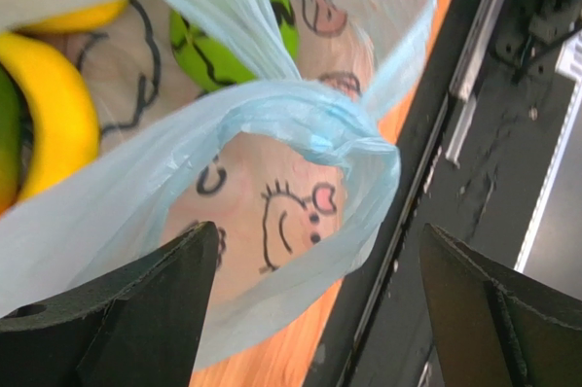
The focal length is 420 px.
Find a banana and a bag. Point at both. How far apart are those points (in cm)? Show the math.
Banana: pixel (85, 19), depth ≈ 24.6 cm
Bag: pixel (88, 226), depth ≈ 11.7 cm
Difference across the image ≈ 13.2 cm
Depth difference = 24.6 − 11.7 = 12.9 cm
Distance = √(difference across the image² + depth difference²) = √(13.2² + 12.9²) = 18.5 cm
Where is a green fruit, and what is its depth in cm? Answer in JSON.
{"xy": [209, 63], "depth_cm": 25.0}
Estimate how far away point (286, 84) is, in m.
0.124
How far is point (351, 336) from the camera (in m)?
0.353
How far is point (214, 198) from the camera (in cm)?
28.5
